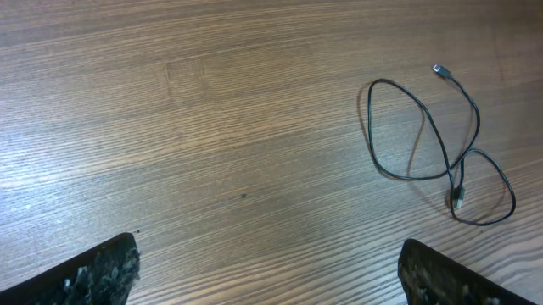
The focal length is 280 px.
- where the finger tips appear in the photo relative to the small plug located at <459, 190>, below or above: below
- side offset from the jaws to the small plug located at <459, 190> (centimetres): 25 right
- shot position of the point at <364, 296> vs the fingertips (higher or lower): lower
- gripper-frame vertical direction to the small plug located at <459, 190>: down
